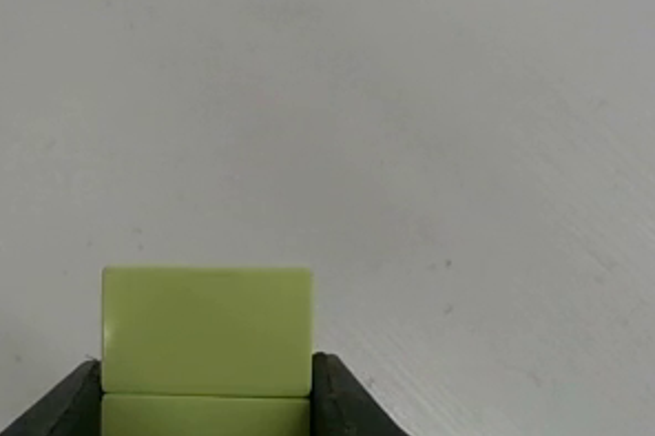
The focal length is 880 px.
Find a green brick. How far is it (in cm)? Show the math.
Position in the image: (186, 330)
Edges: (105, 333), (310, 333)
Apparent size = 310 - 105 = 205 px
Physical size ≈ 3.1 cm
Depth = focal length · physical size / apparent size = 880 · 3.1 / 205 = 13.3 cm
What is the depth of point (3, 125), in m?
0.36
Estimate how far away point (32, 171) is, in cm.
35.8
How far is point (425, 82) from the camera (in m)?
0.38
